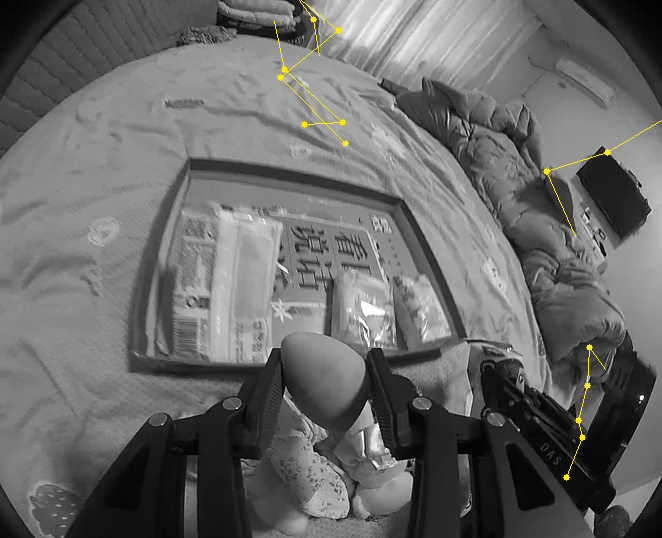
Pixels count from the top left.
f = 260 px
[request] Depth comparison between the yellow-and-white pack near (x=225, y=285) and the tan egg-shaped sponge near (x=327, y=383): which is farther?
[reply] I think the yellow-and-white pack.
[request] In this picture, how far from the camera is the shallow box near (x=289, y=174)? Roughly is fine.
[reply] Its depth is about 283 mm.
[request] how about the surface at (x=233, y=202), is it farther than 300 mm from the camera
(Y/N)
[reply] N
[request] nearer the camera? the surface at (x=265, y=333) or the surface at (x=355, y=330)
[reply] The closer one is the surface at (x=265, y=333).
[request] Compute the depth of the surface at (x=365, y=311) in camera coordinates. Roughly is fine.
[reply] About 214 mm from the camera.
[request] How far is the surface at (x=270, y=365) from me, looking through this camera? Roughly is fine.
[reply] Close to 100 mm.
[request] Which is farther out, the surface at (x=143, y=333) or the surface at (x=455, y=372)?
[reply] The surface at (x=455, y=372), by depth.
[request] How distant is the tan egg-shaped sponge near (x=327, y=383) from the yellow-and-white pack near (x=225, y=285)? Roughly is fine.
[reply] Somewhere around 100 mm.
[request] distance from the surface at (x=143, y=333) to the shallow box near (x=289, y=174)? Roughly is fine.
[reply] Looks like 237 mm.
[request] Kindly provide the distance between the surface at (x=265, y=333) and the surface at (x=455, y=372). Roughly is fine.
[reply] Estimated: 221 mm.
